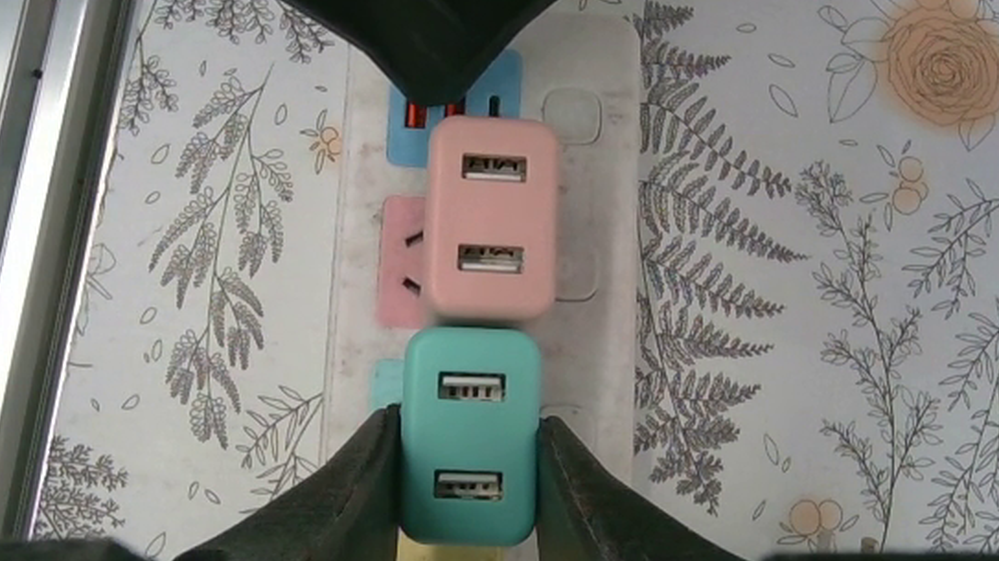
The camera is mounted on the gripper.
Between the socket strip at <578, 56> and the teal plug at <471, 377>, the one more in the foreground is the teal plug.
